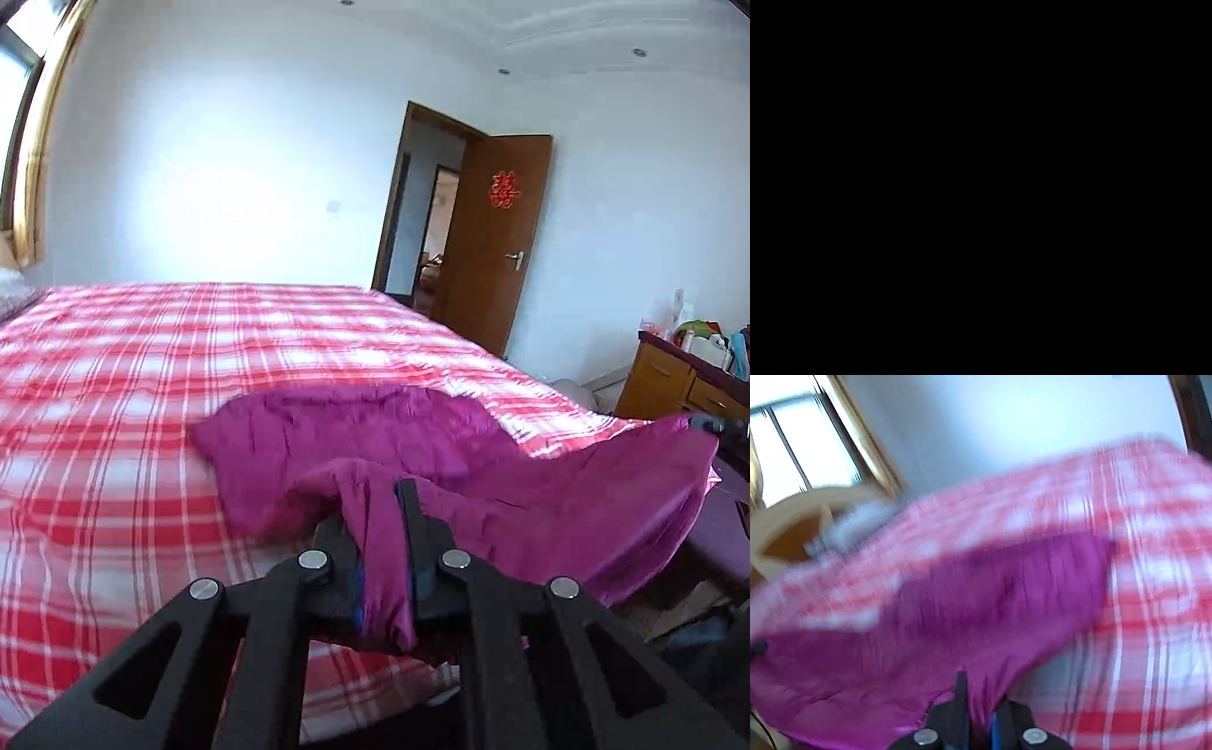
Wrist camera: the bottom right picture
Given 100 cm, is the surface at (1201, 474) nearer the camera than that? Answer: yep
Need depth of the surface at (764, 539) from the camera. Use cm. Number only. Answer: 131.9
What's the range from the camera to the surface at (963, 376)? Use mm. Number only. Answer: 2249
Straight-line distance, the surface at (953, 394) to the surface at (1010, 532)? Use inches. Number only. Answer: 87.0
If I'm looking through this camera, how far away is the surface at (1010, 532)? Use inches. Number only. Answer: 30.3
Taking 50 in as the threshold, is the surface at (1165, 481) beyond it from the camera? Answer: nope
